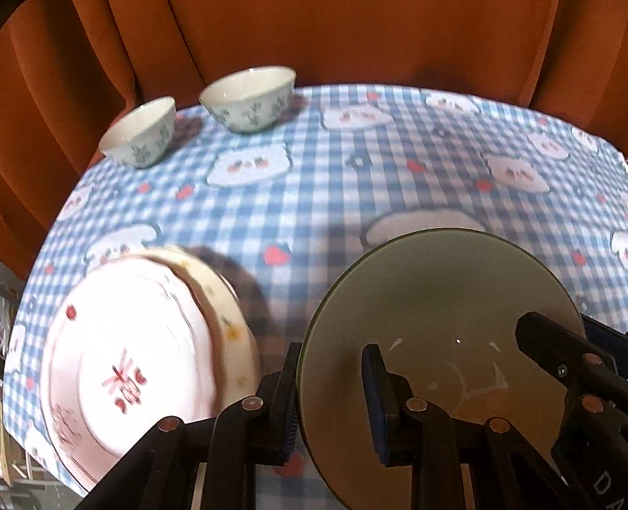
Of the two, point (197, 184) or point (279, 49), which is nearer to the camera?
point (197, 184)

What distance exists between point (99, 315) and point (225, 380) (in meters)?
0.134

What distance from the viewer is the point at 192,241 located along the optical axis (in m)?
0.251

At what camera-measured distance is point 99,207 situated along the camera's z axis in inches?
12.29

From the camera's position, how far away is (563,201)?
9.86 inches

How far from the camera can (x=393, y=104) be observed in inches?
14.73

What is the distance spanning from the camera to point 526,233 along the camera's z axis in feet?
0.742

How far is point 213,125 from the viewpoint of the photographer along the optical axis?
1.250ft

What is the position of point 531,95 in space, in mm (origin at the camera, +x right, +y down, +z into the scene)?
(404, -323, 344)

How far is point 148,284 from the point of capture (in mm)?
172

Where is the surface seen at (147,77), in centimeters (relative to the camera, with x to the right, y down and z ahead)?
(-29.2, -31.4, 34.8)

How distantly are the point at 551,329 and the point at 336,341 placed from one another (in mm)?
85

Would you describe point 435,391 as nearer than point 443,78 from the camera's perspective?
Yes

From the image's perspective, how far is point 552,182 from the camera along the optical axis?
0.270 metres

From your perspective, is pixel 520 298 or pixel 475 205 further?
pixel 475 205

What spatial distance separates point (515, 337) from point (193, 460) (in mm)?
138

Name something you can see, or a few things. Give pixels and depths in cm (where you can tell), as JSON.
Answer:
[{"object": "grey plate", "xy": [442, 307], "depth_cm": 11.4}, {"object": "orange curtain", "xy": [329, 17]}, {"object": "checked tablecloth", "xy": [374, 198], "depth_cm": 26.1}]

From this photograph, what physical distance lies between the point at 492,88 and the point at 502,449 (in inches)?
21.69
